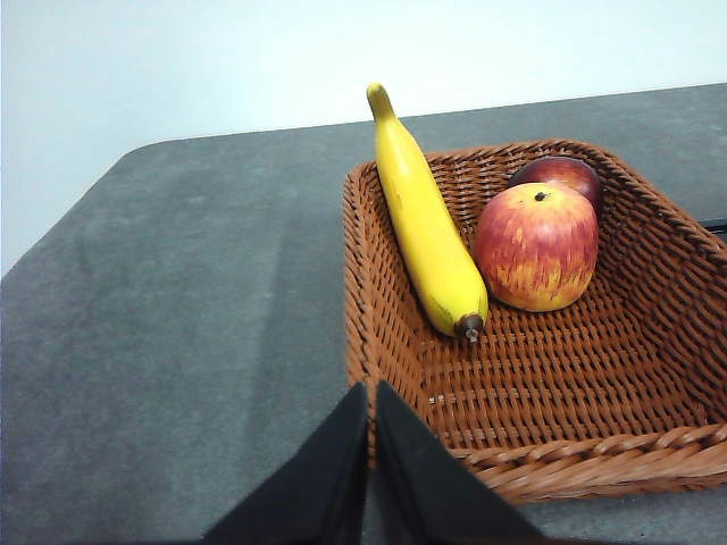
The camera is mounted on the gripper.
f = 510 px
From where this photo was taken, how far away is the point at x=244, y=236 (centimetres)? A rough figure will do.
45
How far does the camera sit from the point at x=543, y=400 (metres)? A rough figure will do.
0.26
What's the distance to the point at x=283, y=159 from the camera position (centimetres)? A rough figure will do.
61
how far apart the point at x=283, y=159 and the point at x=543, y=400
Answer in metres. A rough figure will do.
0.45
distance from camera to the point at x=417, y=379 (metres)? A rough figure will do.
0.27
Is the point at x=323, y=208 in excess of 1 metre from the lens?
No.
